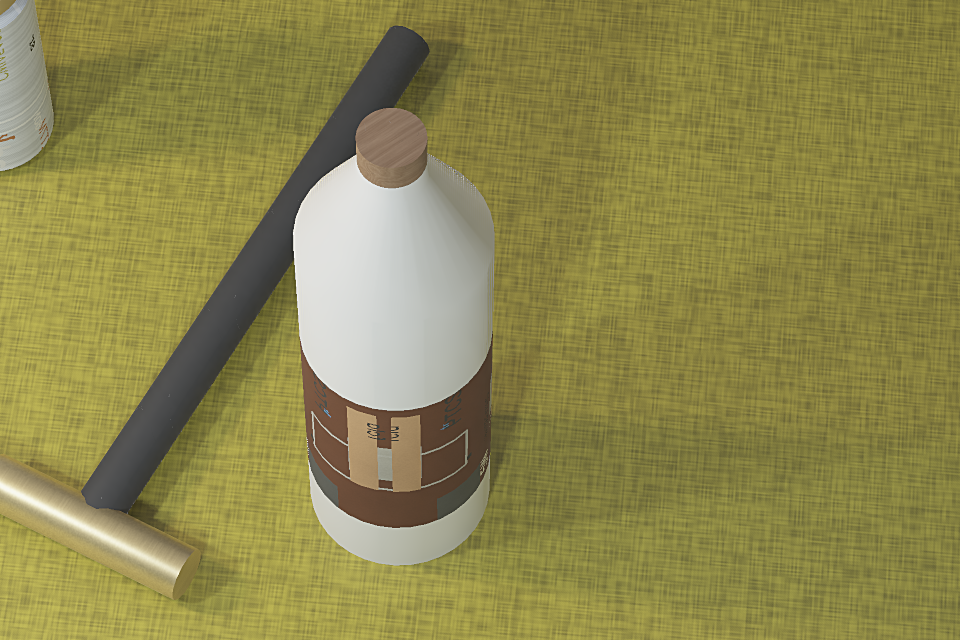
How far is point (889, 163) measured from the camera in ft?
6.205

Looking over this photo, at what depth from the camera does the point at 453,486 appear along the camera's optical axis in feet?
5.642

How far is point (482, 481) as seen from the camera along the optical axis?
5.751ft

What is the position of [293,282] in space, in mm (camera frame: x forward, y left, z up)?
(1852, 95, 19)

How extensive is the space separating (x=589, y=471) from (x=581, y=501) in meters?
0.017

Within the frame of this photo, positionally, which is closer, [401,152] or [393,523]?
[401,152]

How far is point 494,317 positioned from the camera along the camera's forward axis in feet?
6.046

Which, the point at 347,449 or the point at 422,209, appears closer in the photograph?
the point at 422,209

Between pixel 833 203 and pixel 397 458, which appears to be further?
pixel 833 203

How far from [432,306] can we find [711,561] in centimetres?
27.2

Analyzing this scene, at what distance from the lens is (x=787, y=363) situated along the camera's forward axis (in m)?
1.831

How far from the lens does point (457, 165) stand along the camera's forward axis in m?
1.889

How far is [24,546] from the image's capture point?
5.826 ft

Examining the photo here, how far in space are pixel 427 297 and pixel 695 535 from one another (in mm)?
274

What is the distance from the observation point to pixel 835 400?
1820 millimetres

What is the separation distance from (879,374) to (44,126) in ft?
1.457

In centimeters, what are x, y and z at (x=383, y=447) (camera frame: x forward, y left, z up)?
(166.9, 4.4, -5.8)
